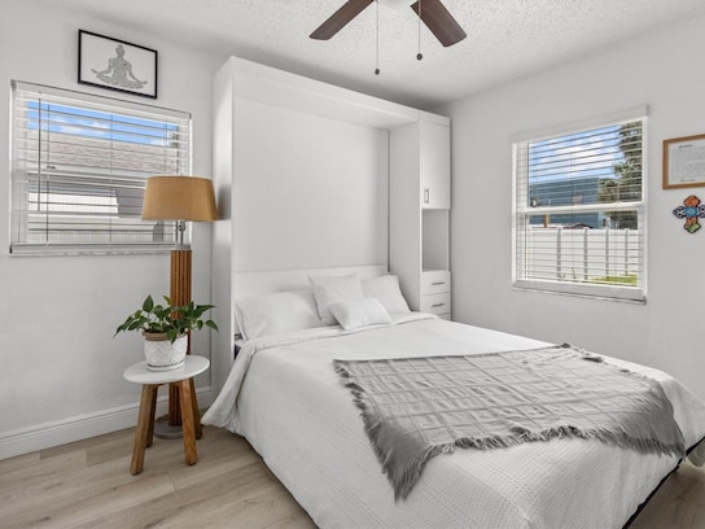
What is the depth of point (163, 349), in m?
2.266
